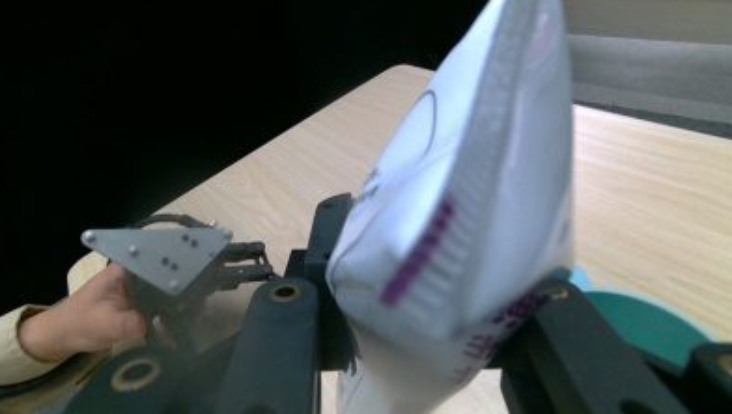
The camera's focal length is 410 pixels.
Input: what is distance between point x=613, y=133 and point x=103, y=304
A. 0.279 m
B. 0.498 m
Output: B. 0.498 m
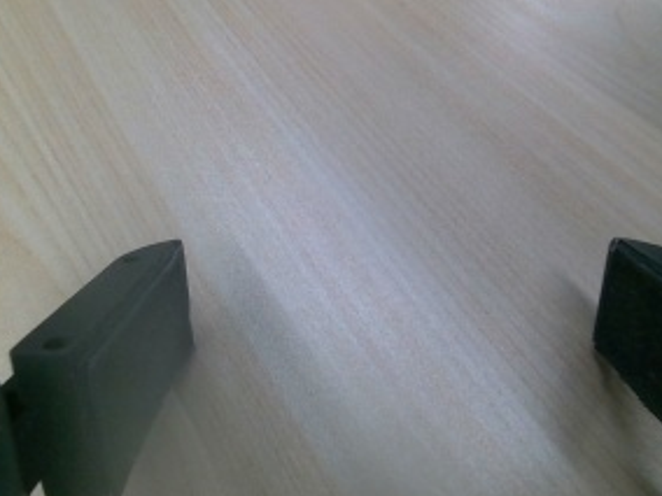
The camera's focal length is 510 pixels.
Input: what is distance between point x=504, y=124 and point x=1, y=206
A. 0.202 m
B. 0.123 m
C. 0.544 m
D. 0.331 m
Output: B. 0.123 m
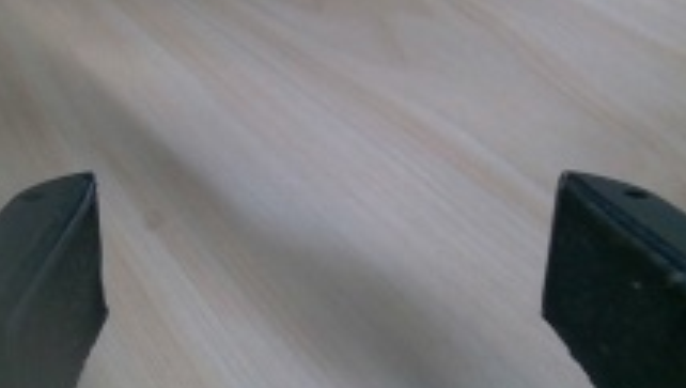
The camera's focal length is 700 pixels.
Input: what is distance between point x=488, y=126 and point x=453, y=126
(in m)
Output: 0.009 m
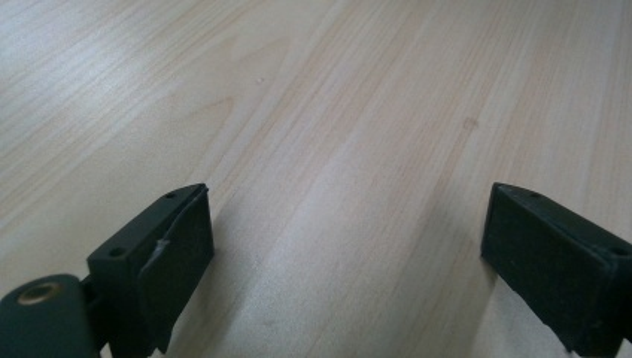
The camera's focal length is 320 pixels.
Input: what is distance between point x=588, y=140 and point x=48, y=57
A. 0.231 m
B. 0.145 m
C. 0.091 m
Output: A. 0.231 m
